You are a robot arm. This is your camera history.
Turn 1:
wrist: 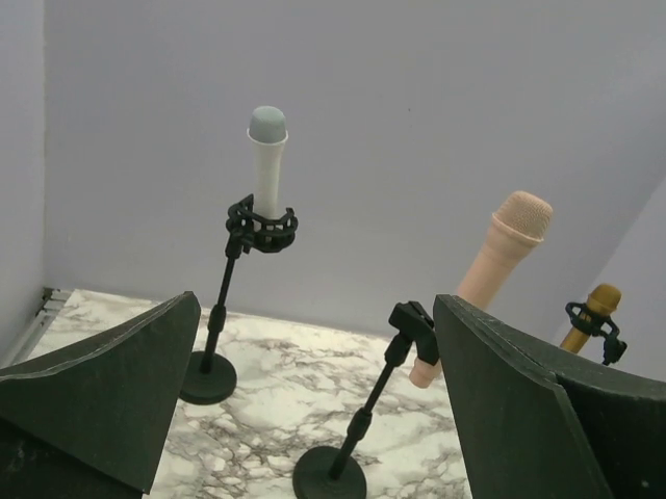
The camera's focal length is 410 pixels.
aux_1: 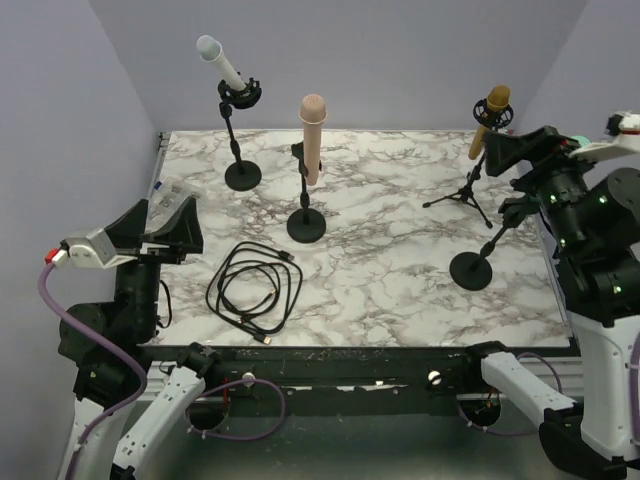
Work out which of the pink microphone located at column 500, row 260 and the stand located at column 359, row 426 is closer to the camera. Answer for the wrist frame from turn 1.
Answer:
the pink microphone
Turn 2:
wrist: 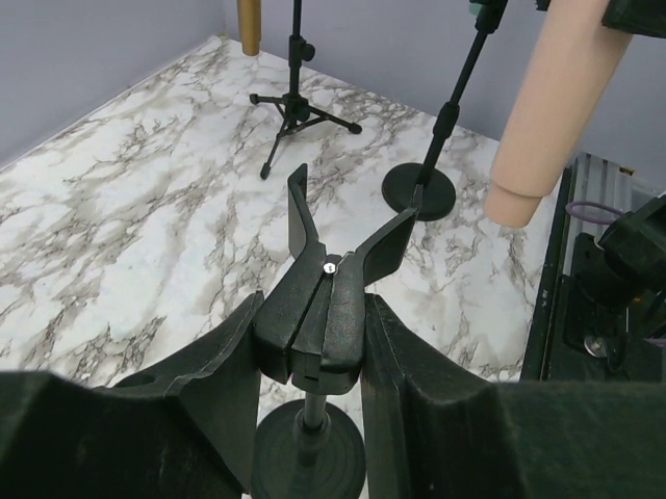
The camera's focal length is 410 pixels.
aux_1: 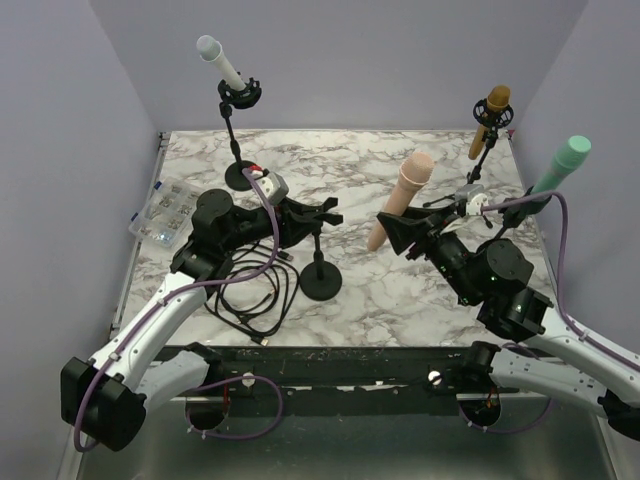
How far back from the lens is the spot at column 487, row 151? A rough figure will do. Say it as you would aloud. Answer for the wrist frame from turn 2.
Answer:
twenty-seven inches
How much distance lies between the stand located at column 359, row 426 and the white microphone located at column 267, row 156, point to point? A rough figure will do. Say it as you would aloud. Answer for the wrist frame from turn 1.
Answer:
fourteen inches
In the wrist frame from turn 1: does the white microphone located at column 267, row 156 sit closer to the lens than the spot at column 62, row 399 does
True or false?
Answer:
false
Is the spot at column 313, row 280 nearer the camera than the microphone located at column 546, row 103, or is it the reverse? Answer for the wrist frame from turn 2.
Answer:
the spot at column 313, row 280
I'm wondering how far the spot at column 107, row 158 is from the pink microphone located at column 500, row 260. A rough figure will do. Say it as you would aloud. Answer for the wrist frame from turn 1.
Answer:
twenty-five inches
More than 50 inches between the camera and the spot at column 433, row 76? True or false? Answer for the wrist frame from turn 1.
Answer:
false
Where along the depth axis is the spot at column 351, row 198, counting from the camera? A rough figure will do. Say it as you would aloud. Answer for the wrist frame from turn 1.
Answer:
thirty-one inches
